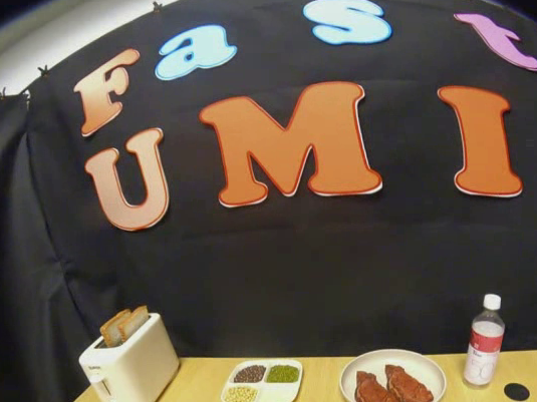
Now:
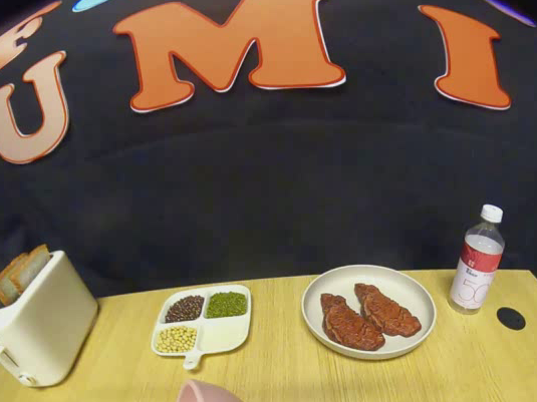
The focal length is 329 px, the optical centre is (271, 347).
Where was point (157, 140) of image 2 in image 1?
[237, 231]
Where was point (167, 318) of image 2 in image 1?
[235, 379]
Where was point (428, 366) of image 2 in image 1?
out of view
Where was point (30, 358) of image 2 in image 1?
[123, 390]
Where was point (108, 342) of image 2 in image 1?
[185, 390]
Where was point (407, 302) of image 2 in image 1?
[424, 379]
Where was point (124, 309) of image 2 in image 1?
[201, 368]
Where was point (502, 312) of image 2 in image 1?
[509, 387]
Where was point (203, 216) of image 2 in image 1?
[272, 301]
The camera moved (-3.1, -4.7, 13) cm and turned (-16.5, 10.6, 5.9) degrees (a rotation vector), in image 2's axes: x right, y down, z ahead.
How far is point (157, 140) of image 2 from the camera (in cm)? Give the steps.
In image 1: (237, 231)
Lens distortion: too large to triangulate
Depth by eye ≈ 41.2 cm
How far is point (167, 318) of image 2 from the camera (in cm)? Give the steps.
In image 1: (235, 379)
Lens distortion: too large to triangulate
Depth by eye ≈ 49.2 cm
